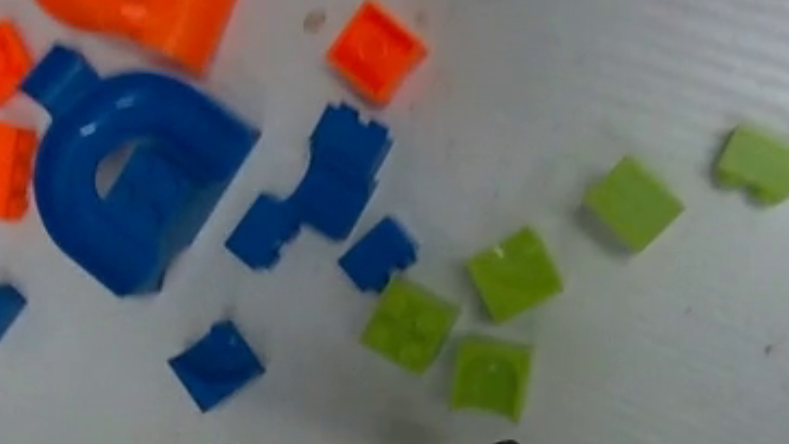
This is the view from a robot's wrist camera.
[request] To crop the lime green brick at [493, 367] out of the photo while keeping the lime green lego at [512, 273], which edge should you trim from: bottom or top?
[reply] bottom
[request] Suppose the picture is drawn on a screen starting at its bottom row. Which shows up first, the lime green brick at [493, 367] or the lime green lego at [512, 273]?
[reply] the lime green brick
